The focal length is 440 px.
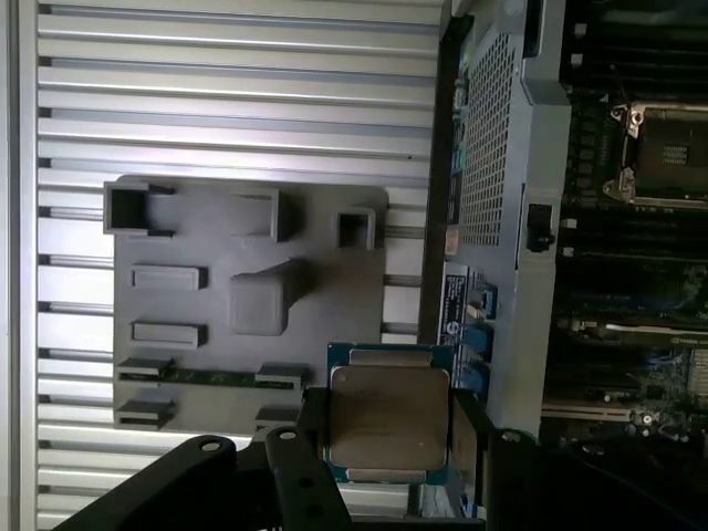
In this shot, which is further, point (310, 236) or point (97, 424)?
point (97, 424)

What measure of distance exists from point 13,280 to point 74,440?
0.146 m

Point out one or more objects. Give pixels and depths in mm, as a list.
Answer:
- cpu [387,420]: 157 mm

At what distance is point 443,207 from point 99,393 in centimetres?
32.5

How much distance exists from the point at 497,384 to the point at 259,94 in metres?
0.280

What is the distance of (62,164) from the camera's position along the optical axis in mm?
353

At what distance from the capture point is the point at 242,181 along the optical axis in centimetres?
34.7

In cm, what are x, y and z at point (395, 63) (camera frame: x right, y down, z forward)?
(3.2, -16.2, 34.1)

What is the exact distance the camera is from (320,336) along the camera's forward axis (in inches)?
13.97

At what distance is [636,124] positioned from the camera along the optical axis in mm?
320

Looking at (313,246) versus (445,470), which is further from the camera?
(313,246)

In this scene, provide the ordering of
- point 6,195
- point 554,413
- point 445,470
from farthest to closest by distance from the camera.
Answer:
point 6,195 → point 554,413 → point 445,470

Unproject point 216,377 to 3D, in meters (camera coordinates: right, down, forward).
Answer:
(-0.110, 0.085, 0.347)

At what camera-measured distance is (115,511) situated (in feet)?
0.253

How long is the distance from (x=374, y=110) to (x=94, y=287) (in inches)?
10.70

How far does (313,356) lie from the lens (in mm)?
356

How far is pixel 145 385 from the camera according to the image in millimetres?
335

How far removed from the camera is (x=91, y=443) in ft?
1.224
